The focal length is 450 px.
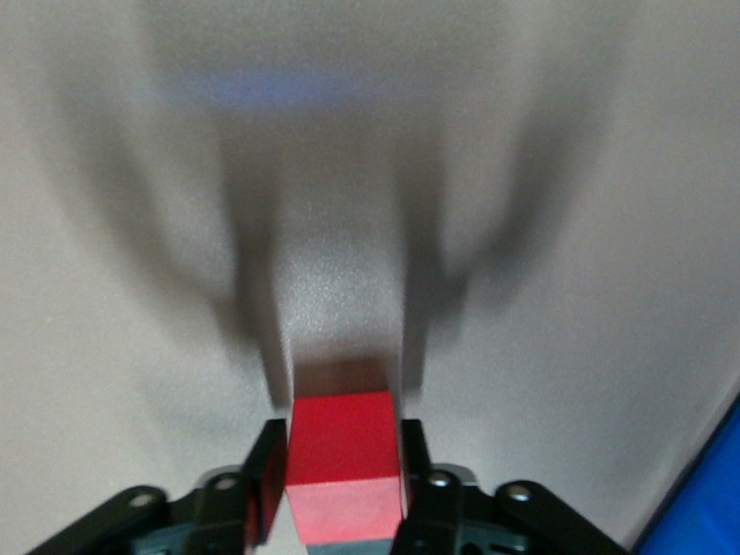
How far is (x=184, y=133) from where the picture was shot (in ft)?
0.367

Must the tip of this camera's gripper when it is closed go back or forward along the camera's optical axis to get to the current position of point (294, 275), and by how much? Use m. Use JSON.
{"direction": "back", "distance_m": 0.025}

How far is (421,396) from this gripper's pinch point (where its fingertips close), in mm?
35

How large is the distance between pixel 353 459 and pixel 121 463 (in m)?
0.108

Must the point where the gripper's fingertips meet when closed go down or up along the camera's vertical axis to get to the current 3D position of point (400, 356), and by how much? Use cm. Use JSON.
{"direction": "up", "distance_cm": 3.2}

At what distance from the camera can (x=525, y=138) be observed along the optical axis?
121mm

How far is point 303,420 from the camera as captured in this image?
0.153 meters

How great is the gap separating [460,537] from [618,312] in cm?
10.7

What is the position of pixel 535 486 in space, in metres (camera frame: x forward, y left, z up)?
(0.108, -0.040, -0.050)

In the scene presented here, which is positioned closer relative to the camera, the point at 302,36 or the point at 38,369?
the point at 302,36

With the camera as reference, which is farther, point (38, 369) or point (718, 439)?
point (718, 439)

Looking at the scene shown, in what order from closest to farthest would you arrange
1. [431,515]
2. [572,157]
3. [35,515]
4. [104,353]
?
[431,515]
[572,157]
[104,353]
[35,515]

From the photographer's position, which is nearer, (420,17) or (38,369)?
(420,17)

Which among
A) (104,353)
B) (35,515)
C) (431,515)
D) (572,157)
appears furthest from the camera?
(35,515)

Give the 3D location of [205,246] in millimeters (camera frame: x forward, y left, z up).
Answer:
(130, 49, 9)

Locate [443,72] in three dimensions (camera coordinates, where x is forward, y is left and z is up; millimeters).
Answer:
(110, -17, 51)

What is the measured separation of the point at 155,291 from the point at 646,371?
0.187 meters

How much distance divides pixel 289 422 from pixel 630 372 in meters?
0.139

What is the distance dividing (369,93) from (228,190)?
0.046 meters

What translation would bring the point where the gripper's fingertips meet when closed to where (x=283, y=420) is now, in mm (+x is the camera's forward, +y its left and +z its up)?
(-4, 21, 9)

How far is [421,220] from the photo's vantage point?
0.132 meters

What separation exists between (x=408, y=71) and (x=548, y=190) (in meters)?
0.054

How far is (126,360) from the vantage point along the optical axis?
0.151 m

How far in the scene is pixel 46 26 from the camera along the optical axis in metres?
0.097

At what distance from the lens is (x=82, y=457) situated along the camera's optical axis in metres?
0.177

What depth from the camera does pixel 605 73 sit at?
11.3 centimetres

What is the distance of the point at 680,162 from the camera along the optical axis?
0.425ft
